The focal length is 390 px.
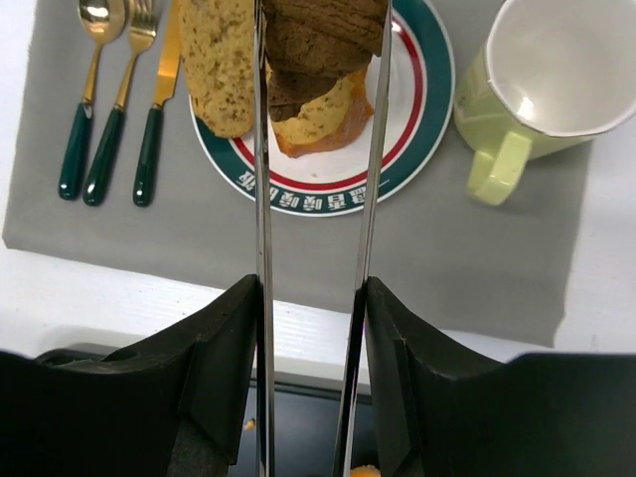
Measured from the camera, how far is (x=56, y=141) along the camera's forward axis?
0.329 meters

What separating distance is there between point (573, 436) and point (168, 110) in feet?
1.160

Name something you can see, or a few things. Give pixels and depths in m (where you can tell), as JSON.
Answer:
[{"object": "plate", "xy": [422, 139], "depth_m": 0.289}, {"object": "bread slice", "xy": [318, 60]}, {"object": "pale green cup", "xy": [537, 70], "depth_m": 0.227}, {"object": "spoon", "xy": [77, 147], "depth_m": 0.324}]

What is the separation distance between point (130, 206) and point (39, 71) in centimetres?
14.3

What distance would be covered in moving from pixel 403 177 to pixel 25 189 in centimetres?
31.7

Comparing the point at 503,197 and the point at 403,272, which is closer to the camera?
the point at 503,197

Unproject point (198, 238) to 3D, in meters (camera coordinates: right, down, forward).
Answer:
(-0.105, 0.002, 0.317)

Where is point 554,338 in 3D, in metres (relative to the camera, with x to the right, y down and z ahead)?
(0.172, 0.078, 0.293)

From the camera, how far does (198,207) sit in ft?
1.047

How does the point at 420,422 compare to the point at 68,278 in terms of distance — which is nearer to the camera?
the point at 420,422

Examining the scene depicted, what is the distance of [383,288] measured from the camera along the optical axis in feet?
0.423

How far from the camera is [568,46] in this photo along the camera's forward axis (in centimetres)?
21.5

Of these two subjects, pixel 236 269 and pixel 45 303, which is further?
pixel 45 303

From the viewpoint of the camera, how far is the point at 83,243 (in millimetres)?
328

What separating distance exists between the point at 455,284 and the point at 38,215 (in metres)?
0.350

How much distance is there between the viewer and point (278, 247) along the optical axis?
310mm

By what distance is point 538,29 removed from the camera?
0.703ft

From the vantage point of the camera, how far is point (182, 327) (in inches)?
3.70
